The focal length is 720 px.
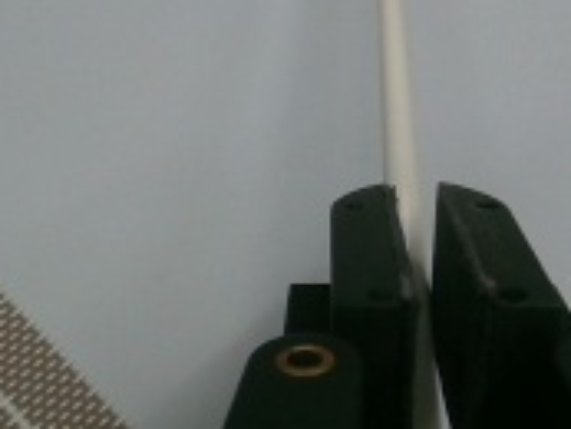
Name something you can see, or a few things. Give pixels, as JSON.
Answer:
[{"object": "held chopstick", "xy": [387, 51]}]

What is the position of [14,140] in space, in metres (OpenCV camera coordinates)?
(-0.062, -0.017, 0.172)

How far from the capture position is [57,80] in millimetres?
182

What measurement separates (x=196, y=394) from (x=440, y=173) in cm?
7.5

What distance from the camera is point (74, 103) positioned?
17.8 centimetres

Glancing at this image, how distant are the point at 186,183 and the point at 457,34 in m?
0.09

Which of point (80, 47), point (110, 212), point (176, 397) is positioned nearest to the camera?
point (176, 397)

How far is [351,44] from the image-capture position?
190 millimetres

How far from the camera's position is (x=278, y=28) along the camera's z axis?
0.19m

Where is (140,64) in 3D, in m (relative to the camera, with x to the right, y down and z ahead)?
(-0.037, -0.038, 0.185)

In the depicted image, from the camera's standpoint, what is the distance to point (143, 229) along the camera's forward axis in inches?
6.22

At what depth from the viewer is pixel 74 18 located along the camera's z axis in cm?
19.5

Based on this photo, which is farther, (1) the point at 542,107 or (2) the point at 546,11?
(2) the point at 546,11

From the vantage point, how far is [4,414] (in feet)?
0.44

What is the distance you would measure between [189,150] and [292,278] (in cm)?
4.2

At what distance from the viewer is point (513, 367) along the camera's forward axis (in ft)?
0.24

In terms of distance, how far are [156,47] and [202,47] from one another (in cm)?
1.2
